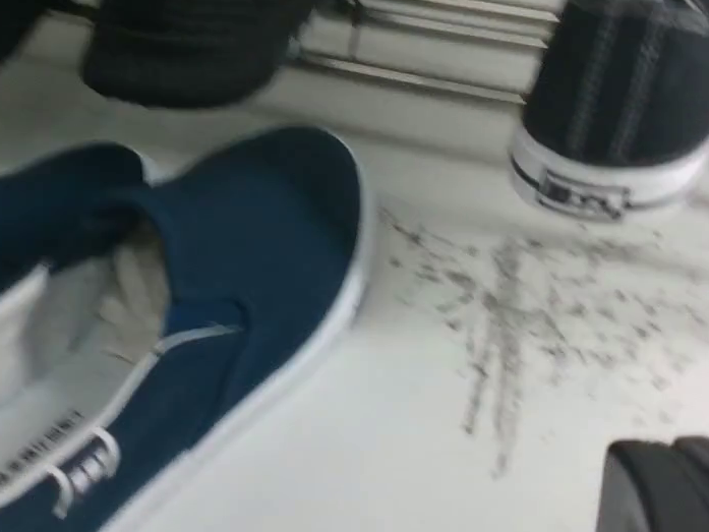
Question: Find the black scuff streaks. Give the pixel, then the depth in mm.
Answer: (523, 320), 405 mm

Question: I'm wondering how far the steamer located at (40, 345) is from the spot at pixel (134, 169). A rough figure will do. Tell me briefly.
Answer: This photo doesn't show any steamer.

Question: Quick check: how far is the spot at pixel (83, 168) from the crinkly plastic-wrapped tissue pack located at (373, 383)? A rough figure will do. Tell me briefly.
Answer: I can't spot any crinkly plastic-wrapped tissue pack.

